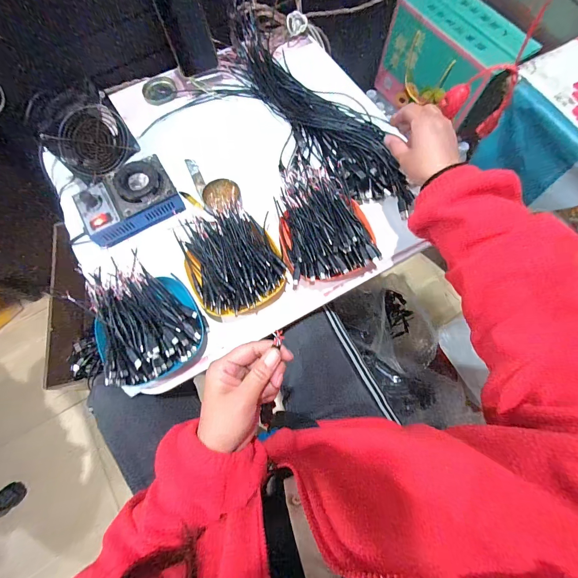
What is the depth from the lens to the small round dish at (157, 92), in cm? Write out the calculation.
Opposite edges: (141, 91), (178, 91)
Physical size parallel to the image plane ≈ 7.4 cm
Apparent size = 178 - 141 = 37 px
Focal length ≈ 290 px
Depth = focal length * physical size / apparent size = 290 * 7.4 / 37 = 58.0 cm
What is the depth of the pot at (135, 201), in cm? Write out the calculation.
Opposite edges: (83, 229), (173, 184)
Physical size parallel to the image plane ≈ 16.4 cm
Apparent size = sqrt((173 - 83)^2 + (229 - 184)^2) = 101 px
Depth = focal length * physical size / apparent size = 290 * 16.4 / 101 = 47.1 cm
